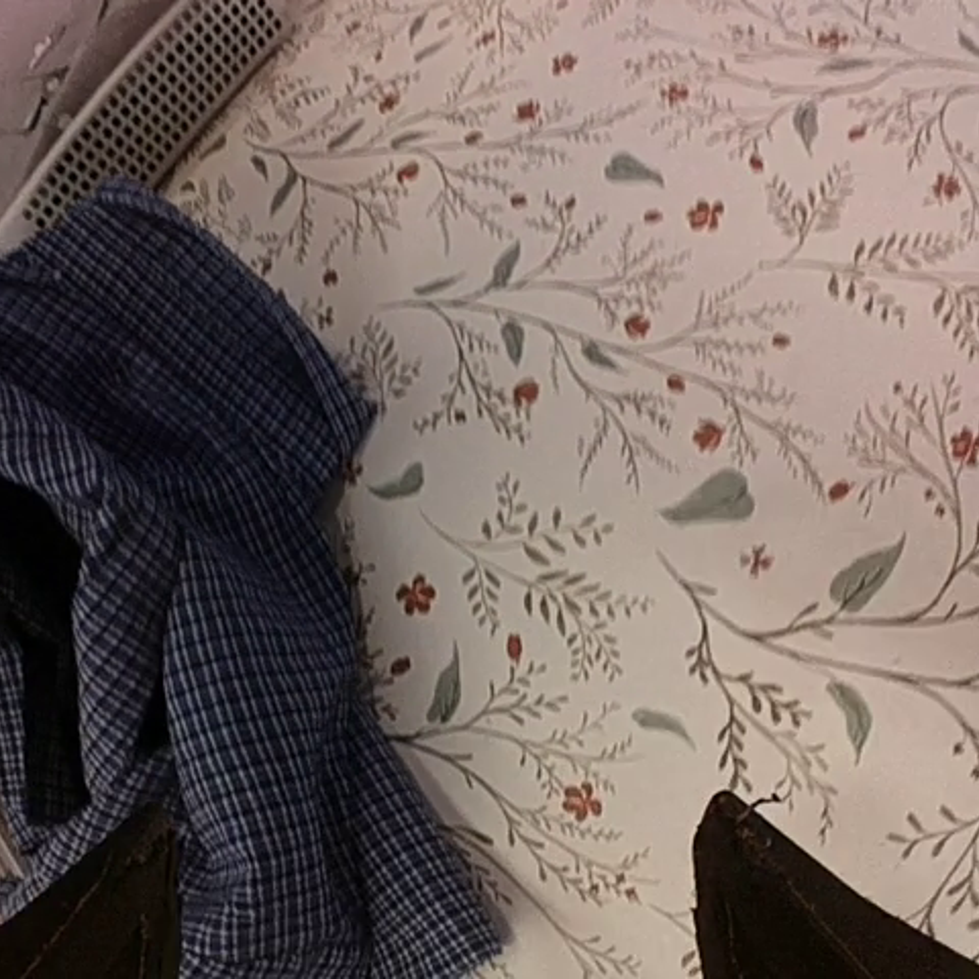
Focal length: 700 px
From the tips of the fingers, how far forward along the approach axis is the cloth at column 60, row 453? 5.0 in
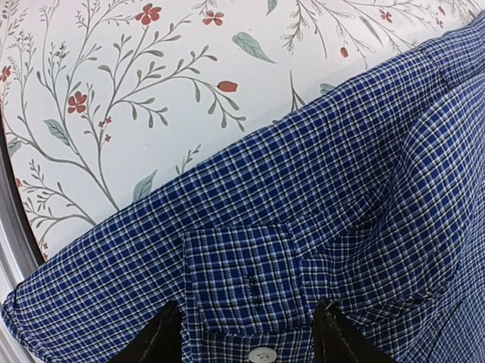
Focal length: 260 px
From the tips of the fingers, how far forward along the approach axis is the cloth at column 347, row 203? 2.2 in
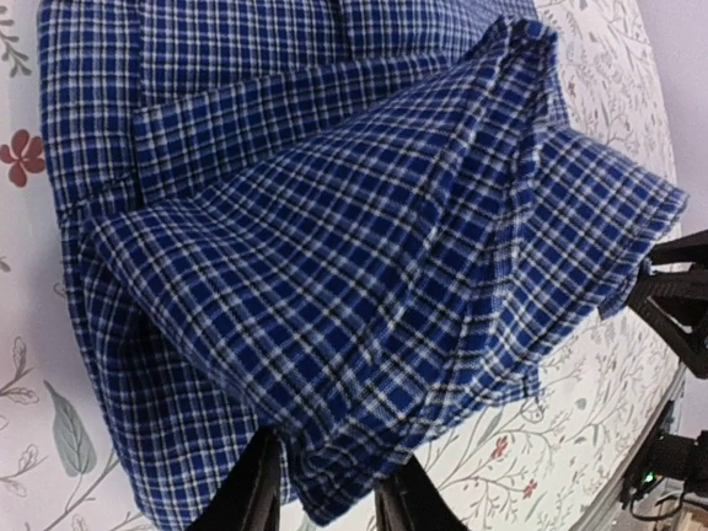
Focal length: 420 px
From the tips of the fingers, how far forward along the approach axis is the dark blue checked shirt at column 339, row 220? 0.7 in
